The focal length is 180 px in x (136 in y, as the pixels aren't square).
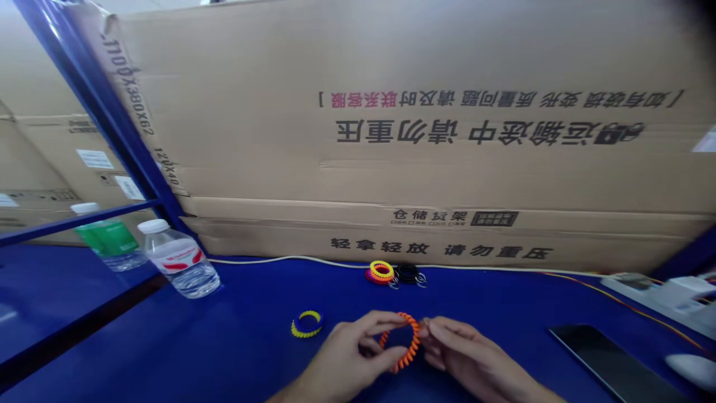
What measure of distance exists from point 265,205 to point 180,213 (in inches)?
9.67

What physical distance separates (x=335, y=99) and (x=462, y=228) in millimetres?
387

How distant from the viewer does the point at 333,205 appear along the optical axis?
35.1 cm

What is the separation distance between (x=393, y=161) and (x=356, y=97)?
13.6cm

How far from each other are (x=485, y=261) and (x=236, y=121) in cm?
65.9

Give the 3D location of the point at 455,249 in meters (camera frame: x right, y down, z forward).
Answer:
(0.231, 0.144, 0.412)

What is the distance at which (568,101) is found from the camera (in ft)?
0.820

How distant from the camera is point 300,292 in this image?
43.4cm

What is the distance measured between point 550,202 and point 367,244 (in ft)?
1.243

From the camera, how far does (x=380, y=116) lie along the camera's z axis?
0.883ft

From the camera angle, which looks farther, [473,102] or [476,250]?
[476,250]

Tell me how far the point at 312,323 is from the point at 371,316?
139 mm

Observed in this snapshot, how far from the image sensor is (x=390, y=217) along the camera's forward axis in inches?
14.19

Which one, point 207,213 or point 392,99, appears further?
point 207,213

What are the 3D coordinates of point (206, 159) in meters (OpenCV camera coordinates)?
(-0.288, -0.108, 0.336)

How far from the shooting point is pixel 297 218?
1.265 ft

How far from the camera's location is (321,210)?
1.197 ft

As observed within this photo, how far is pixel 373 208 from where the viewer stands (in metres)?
0.349

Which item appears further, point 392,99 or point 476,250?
point 476,250

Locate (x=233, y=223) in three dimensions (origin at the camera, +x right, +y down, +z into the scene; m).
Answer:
(-0.285, 0.061, 0.404)

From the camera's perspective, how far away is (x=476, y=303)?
418 millimetres
